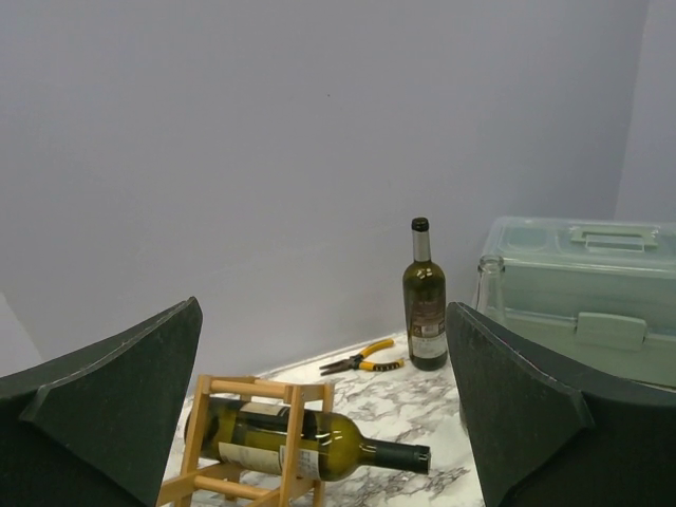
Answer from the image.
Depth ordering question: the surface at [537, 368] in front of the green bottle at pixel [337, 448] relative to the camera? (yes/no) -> Yes.
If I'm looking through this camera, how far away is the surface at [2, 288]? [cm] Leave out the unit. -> 64.5
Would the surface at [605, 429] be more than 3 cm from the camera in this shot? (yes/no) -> Yes.
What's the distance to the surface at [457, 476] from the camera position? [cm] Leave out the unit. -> 58.1
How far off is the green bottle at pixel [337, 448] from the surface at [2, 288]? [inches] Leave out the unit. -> 23.0
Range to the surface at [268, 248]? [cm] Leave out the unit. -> 74.7
